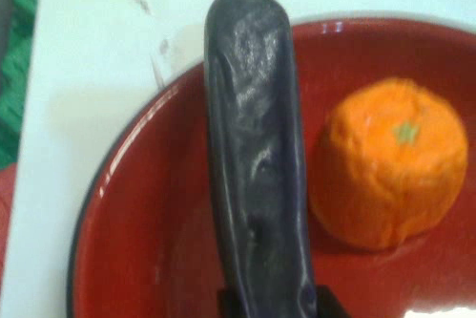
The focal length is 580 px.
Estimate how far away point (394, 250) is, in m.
0.255
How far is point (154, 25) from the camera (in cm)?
32.7
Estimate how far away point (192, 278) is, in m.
0.261
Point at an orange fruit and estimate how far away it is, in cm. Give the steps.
Location: (390, 164)
Edge pixels: (343, 242), (429, 91)
Apparent size = √((429 − 343)² + (242 − 91)²) = 174 px
Real size ≈ 6.9 cm
Distance = focal length × real size ÷ apparent size = 580 × 6.9 ÷ 174 = 23.0 cm
